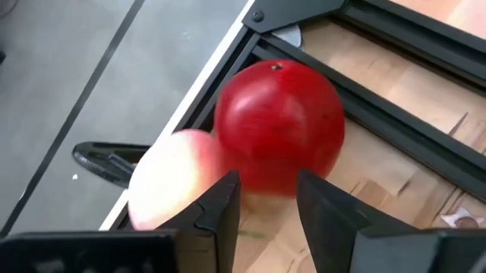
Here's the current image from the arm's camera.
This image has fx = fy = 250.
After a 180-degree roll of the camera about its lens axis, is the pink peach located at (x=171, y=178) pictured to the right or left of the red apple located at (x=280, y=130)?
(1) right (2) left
1
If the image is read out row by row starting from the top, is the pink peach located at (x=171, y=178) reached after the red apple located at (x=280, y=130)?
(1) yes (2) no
1
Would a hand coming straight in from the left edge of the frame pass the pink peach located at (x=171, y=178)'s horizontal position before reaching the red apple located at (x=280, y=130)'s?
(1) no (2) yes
2
